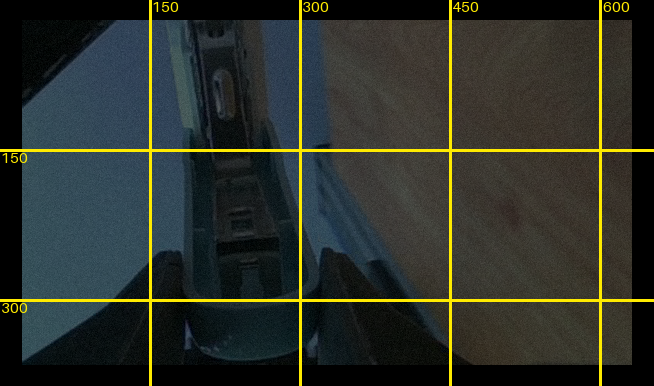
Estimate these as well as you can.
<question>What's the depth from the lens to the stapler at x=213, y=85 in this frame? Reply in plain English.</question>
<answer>Around 0.164 meters.</answer>
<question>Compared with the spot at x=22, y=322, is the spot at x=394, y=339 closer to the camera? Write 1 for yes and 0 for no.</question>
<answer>1</answer>
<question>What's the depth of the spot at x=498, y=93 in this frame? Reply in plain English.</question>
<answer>Close to 0.273 meters.</answer>
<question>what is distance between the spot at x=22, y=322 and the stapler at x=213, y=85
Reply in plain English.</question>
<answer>I get 0.645 meters.</answer>
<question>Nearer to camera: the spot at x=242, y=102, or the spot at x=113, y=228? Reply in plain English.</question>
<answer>The nearer one is the spot at x=242, y=102.</answer>
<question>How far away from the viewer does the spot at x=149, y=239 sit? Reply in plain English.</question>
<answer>It's 0.697 meters away.</answer>
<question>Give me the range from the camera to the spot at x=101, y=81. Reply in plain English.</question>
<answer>Close to 0.617 meters.</answer>
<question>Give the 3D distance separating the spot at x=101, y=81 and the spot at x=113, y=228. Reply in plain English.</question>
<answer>Just about 0.161 meters.</answer>
